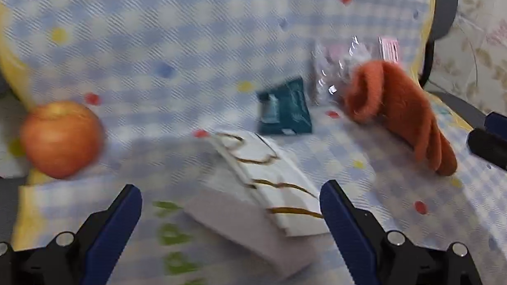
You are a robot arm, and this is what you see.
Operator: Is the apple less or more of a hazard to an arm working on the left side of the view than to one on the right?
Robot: More
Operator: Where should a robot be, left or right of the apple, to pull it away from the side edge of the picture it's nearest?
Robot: Right
